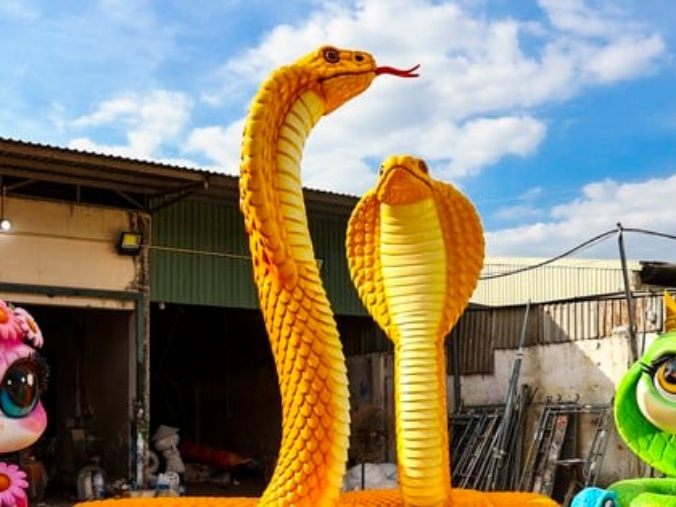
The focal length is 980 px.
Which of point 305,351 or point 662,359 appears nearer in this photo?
point 305,351

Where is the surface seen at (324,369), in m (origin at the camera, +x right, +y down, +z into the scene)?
(-0.06, 0.50, 4.25)

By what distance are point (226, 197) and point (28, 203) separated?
2.54 m

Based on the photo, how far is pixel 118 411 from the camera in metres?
12.6

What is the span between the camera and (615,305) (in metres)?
11.9

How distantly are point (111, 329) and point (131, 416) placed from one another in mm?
1342

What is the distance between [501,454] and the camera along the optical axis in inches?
479

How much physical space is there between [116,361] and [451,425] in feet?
15.0

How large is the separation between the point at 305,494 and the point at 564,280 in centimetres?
1434

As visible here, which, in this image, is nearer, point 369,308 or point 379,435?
point 369,308

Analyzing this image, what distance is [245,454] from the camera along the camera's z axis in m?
16.2

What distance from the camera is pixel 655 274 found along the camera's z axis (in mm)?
14893

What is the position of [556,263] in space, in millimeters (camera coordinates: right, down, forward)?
(4007, 177, 18108)

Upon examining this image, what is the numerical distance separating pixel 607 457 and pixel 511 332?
7.44ft

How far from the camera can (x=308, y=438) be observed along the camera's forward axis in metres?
4.22

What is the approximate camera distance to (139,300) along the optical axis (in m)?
11.8

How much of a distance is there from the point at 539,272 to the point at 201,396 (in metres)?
6.75

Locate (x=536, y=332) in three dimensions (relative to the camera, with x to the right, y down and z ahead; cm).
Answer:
(258, 102, 1278)

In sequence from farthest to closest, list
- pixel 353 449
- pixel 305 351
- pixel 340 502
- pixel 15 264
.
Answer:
pixel 353 449 → pixel 15 264 → pixel 340 502 → pixel 305 351

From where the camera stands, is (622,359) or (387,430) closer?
(622,359)

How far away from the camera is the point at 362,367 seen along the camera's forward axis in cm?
1511

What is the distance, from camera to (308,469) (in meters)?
4.20

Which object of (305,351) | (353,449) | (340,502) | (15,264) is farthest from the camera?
(353,449)
